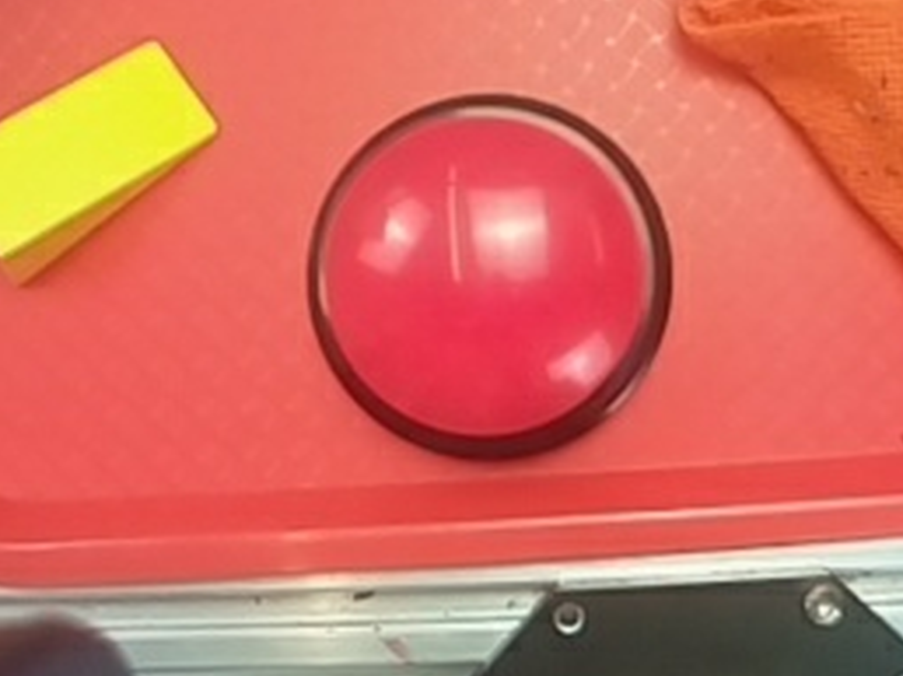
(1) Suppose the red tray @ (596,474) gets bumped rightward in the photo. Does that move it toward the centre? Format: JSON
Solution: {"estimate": "no"}
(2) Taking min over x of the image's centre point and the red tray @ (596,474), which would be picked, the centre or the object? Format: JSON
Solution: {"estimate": "the centre"}
